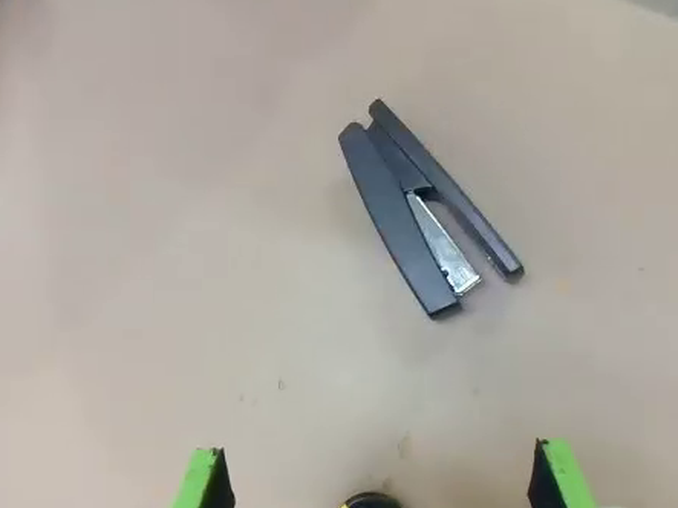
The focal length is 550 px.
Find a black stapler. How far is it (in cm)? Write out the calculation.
Position in the image: (400, 176)
Edges: (368, 129), (473, 287)
Size in pixels = √((473 − 368)² + (287 − 129)²) = 190 px
True size ≈ 10.2 cm
Depth = focal length × true size / size in pixels = 550 × 10.2 / 190 = 29.5 cm
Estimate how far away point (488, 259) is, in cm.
29.3
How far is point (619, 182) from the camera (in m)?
0.284
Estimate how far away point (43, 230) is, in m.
0.364
